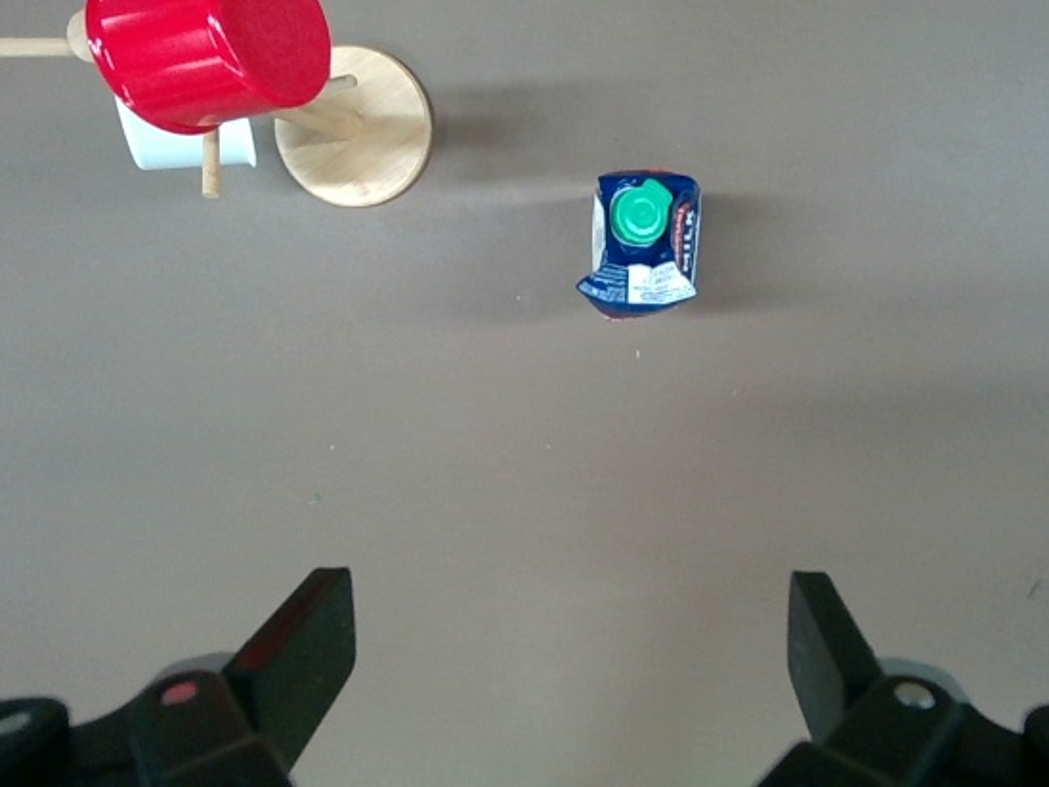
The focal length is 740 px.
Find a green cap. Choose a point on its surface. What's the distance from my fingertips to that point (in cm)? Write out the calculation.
Where the fingertips would meet: pixel (570, 616), depth ~ 16.4 cm
Green cap: pixel (642, 205), depth ~ 40.4 cm
Forward = object depth - fingertip depth = 40.4 - 16.4 = 24.0 cm
Right of the fingertips ~ 2.4 cm
Down from the fingertips ~ -13.4 cm
Straight-line distance = sqrt(forward**2 + right**2 + down**2) = sqrt(24.0**2 + 2.4**2 + (-13.4)**2) = 27.6 cm
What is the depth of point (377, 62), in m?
0.574
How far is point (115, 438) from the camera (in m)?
0.640
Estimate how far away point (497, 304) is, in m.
0.611
